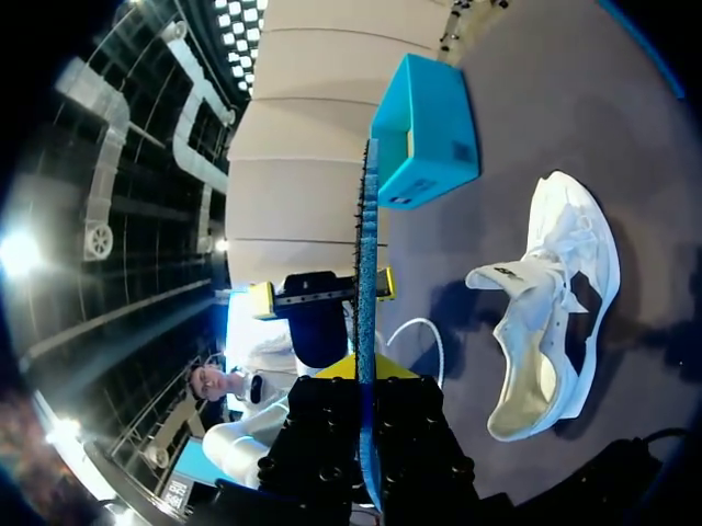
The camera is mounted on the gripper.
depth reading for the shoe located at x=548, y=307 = 136 millimetres
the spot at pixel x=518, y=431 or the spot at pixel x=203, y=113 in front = the spot at pixel x=518, y=431
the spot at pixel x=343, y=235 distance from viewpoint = 1894 millimetres
